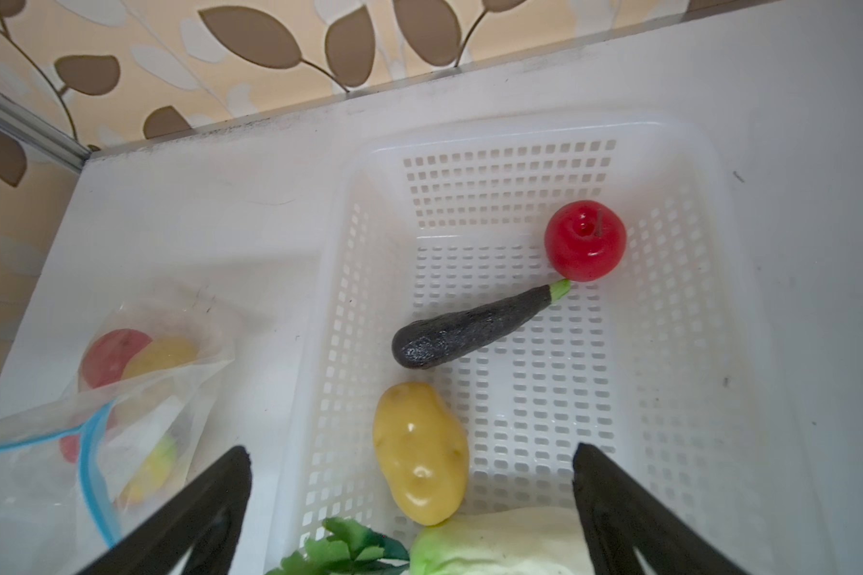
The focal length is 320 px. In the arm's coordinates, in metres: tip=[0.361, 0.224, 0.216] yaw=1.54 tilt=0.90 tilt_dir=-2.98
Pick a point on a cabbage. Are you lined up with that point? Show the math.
Cabbage: pixel (499, 548)
Going straight down, the gripper lands at: (460, 443)
Offset right in the picture ≈ 0.021 m
Offset up in the picture ≈ -0.056 m
Picture right, in the arm's axes = (cos(yaw), sin(yaw)) = (cos(1.54), sin(1.54)) = (0.031, 1.000)
Picture up, in the arm's axes = (-sin(yaw), cos(yaw)) = (-1.000, 0.031)
Move = offset right × picture right + offset up × picture up = 0.021 × (0.031, 1.000) + (-0.056) × (-1.000, 0.031) = (0.057, 0.019) m
Target = tip + move = (0.361, 0.224) + (0.057, 0.019) = (0.418, 0.243) m
Distance to move = √(0.057² + 0.019²) = 0.060 m
Lined up (within 0.02 m)? 0.060 ≥ 0.02, so no
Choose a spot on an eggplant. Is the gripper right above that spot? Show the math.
Eggplant: pixel (474, 328)
Going straight down, the gripper lands at: (460, 443)
Offset right in the picture ≈ 0.016 m
Offset up in the picture ≈ 0.080 m
Picture right, in the arm's axes = (cos(yaw), sin(yaw)) = (cos(1.54), sin(1.54)) = (0.031, 1.000)
Picture up, in the arm's axes = (-sin(yaw), cos(yaw)) = (-1.000, 0.031)
Move = offset right × picture right + offset up × picture up = 0.016 × (0.031, 1.000) + 0.080 × (-1.000, 0.031) = (-0.080, 0.018) m
Target = tip + move = (0.361, 0.224) + (-0.080, 0.018) = (0.281, 0.242) m
Distance to move = √((-0.080)² + 0.018²) = 0.082 m
Lined up (within 0.02 m)? 0.082 ≥ 0.02, so no
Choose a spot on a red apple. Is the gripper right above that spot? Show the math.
Red apple: pixel (584, 240)
Going straight down, the gripper lands at: (460, 443)
Offset right in the picture ≈ 0.106 m
Offset up in the picture ≈ 0.134 m
Picture right, in the arm's axes = (cos(yaw), sin(yaw)) = (cos(1.54), sin(1.54)) = (0.031, 1.000)
Picture up, in the arm's axes = (-sin(yaw), cos(yaw)) = (-1.000, 0.031)
Move = offset right × picture right + offset up × picture up = 0.106 × (0.031, 1.000) + 0.134 × (-1.000, 0.031) = (-0.131, 0.110) m
Target = tip + move = (0.361, 0.224) + (-0.131, 0.110) = (0.230, 0.334) m
Distance to move = √((-0.131)² + 0.110²) = 0.171 m
Lined up (within 0.02 m)? 0.171 ≥ 0.02, so no
